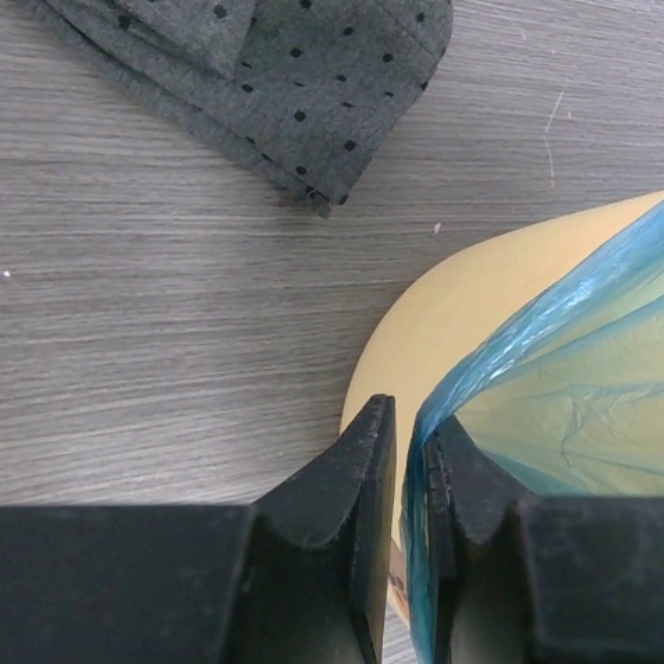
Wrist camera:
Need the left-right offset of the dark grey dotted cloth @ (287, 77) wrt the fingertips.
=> Left: 48 mm
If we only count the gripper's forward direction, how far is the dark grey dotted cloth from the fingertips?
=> 147 mm
